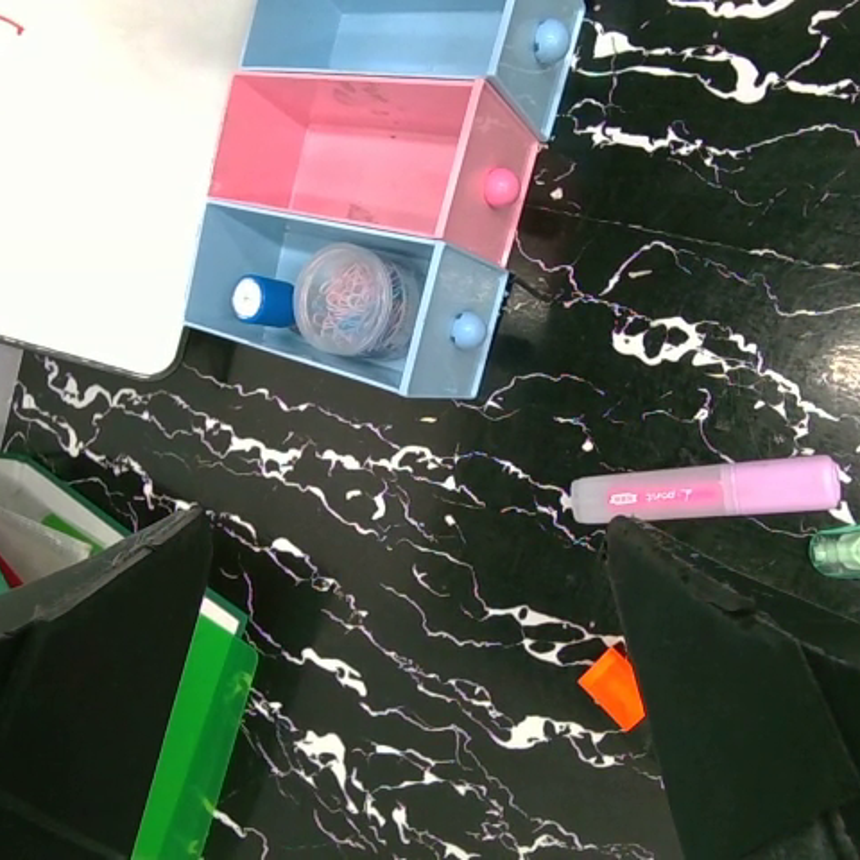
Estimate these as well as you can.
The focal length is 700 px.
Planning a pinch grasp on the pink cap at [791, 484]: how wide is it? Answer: ~2.3 centimeters
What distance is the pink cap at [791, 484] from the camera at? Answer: ~30.1 centimeters
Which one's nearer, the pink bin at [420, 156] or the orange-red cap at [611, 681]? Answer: The orange-red cap
